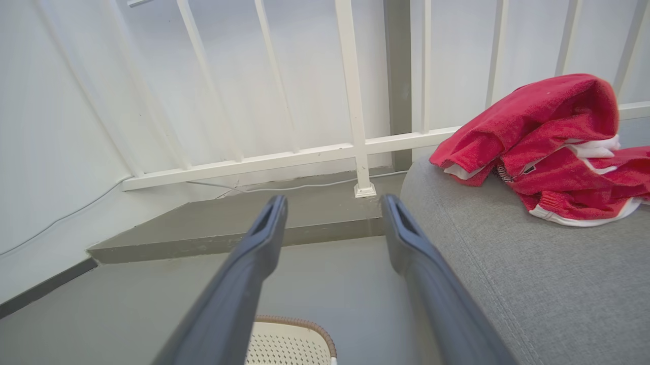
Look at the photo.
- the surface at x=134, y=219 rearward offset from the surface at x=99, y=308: 22.4 cm
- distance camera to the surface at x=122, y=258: 87.0 cm
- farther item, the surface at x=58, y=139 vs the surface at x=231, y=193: the surface at x=231, y=193
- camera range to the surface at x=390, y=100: 91.3 cm
